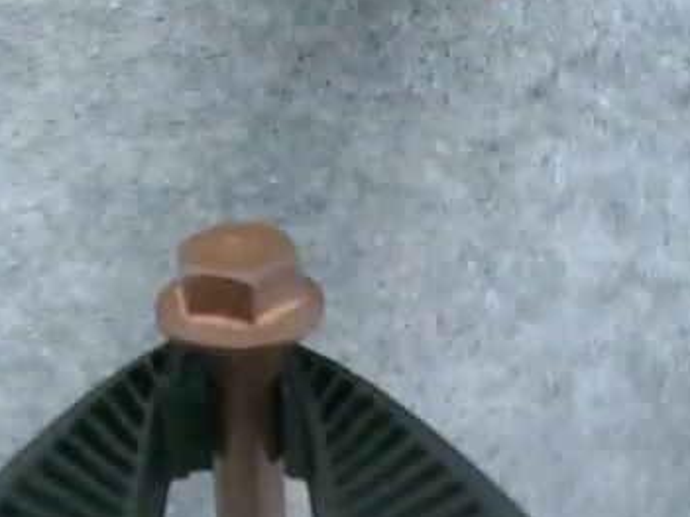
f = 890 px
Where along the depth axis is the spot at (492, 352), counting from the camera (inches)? 11.9 inches
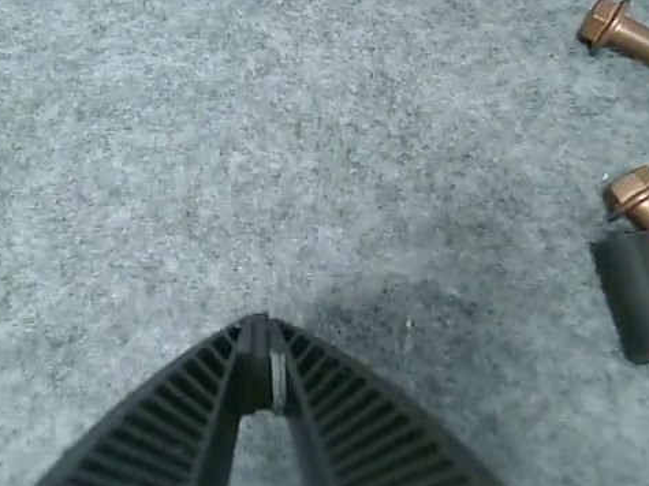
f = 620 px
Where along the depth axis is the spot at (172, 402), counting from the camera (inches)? 4.0 inches
